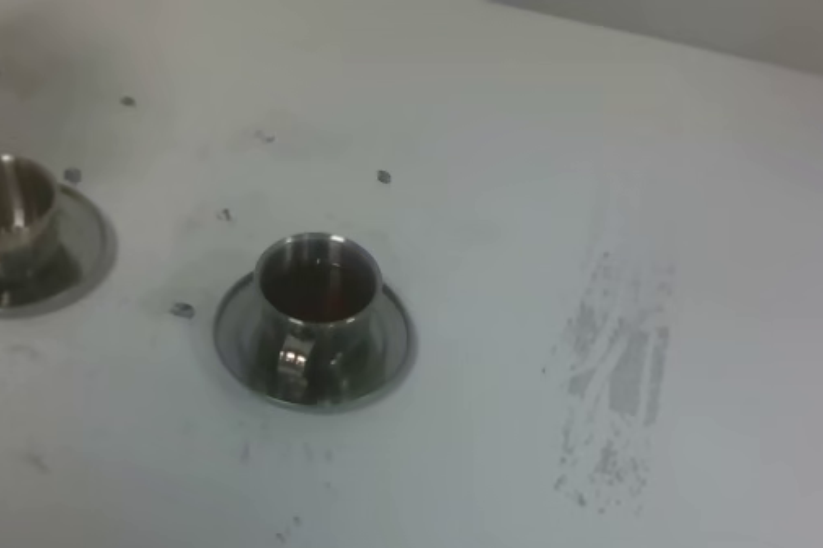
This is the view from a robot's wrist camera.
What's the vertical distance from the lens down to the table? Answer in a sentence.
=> It's 35.5cm up.
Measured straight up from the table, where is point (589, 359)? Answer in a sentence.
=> It's 0.0cm up.
